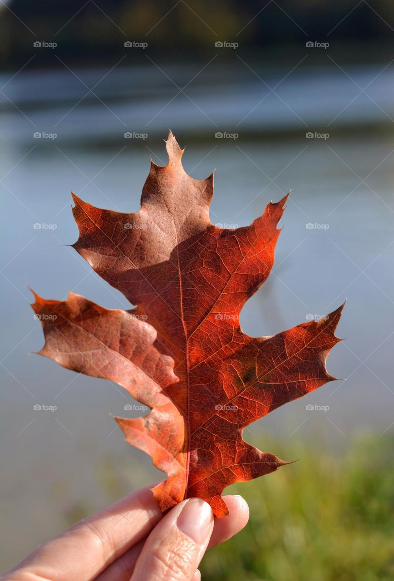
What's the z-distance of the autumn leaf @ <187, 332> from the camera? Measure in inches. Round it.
8 inches
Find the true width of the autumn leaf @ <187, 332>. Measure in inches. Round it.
4 inches
